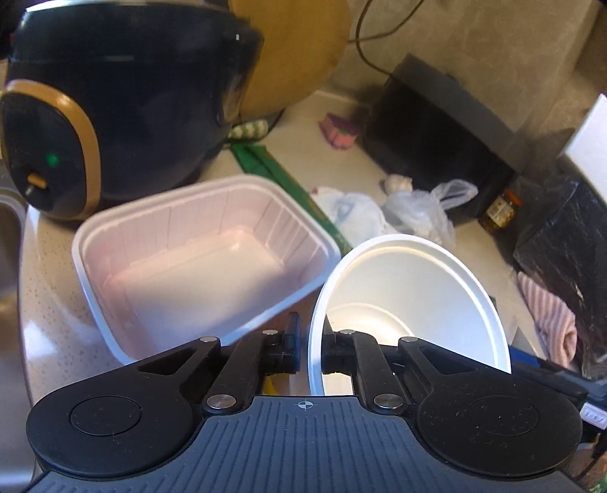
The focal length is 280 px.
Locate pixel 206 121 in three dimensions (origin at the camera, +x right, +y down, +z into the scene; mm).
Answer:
(-66, -87, 170)

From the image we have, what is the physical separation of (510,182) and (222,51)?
541mm

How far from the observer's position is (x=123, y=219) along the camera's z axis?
16.1cm

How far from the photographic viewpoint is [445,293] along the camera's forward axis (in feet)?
0.575

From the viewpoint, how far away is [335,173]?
43.2cm

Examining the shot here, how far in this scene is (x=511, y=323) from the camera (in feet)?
1.218

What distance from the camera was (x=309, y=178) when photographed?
38.7 centimetres

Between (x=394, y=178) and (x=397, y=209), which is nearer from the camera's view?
(x=397, y=209)

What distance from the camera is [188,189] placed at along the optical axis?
20.0cm

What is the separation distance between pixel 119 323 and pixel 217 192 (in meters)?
0.128

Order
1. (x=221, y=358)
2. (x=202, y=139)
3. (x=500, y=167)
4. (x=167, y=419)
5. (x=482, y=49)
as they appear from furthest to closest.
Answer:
(x=482, y=49)
(x=500, y=167)
(x=202, y=139)
(x=221, y=358)
(x=167, y=419)

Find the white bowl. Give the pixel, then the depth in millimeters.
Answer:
(414, 300), 185 millimeters

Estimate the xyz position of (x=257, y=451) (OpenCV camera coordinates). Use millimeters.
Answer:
(-9, 38, 44)

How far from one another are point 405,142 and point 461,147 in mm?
110

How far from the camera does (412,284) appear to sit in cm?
18.1

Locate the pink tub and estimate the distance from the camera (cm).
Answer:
(197, 266), 22.5 cm

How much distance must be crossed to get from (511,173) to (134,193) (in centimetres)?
55.2

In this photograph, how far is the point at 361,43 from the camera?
1.609ft
